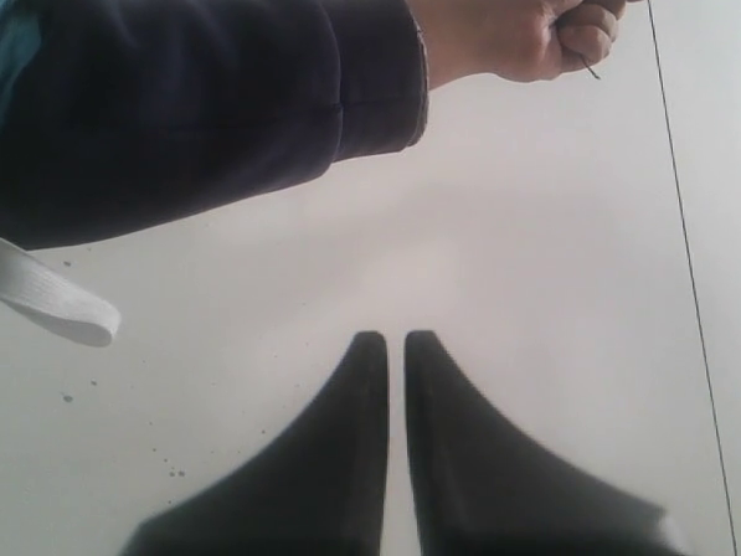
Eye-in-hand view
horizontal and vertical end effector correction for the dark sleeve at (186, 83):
Left by 6 centimeters, then up by 5 centimeters.
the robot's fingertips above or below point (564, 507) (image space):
Above.
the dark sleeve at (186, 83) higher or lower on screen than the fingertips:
Higher.
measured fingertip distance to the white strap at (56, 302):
9 centimeters.
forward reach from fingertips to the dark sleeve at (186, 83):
9 centimeters.
